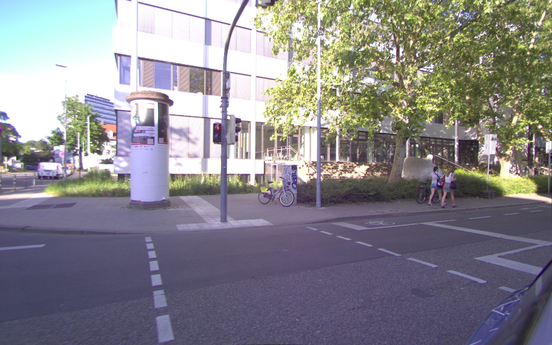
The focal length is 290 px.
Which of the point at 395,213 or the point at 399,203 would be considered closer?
the point at 395,213

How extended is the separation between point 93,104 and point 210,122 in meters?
68.6

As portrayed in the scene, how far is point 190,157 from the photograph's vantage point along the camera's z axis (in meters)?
21.7

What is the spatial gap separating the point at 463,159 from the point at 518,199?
79.9 feet

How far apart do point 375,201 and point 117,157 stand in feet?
55.0

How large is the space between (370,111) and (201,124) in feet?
42.9

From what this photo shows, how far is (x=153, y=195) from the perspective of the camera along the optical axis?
1033 cm

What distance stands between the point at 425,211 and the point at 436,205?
1735 millimetres

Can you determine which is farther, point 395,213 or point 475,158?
point 475,158

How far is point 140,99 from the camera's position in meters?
10.2

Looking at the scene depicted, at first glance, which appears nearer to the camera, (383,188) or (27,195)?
(383,188)

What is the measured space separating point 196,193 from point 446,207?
452 inches

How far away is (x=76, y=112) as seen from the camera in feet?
234

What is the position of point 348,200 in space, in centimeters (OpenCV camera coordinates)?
(326, 130, 1214)

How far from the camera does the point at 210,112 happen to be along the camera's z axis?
22359 mm

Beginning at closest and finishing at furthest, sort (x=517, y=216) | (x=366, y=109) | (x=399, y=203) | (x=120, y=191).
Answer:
(x=517, y=216) → (x=399, y=203) → (x=120, y=191) → (x=366, y=109)

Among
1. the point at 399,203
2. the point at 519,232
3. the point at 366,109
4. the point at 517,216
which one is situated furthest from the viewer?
the point at 366,109

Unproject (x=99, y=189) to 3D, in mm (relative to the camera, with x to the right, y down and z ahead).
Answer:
(-8854, 1012, 14596)

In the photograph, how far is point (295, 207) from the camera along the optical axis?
435 inches

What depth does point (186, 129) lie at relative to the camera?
856 inches

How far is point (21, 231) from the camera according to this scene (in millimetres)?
7073

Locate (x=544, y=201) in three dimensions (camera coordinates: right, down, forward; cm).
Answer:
(1441, 166, 1509)

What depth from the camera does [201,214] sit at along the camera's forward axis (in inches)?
374
